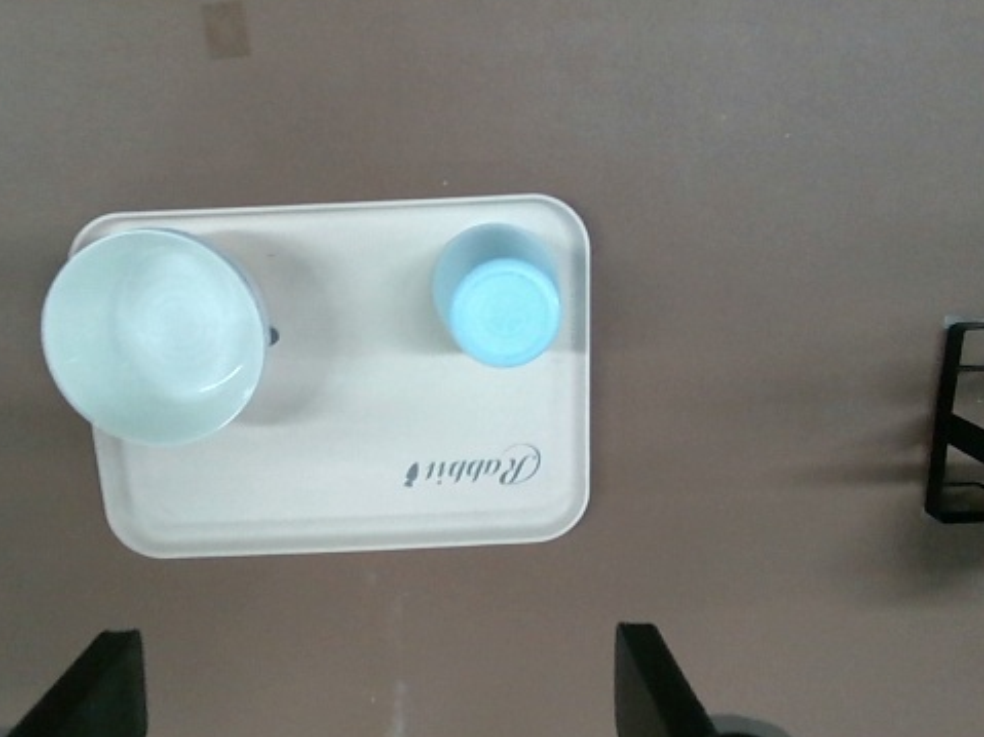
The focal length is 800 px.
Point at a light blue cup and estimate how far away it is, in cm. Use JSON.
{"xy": [155, 331], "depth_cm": 46.9}
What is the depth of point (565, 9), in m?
0.442
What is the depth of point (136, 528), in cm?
51.4
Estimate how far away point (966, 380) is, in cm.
49.5
